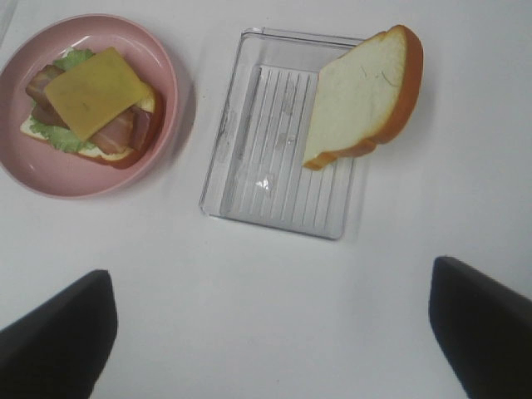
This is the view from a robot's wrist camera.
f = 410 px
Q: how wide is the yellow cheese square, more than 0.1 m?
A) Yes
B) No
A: B)
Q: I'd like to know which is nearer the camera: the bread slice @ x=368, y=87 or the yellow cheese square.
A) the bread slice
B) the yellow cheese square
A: A)
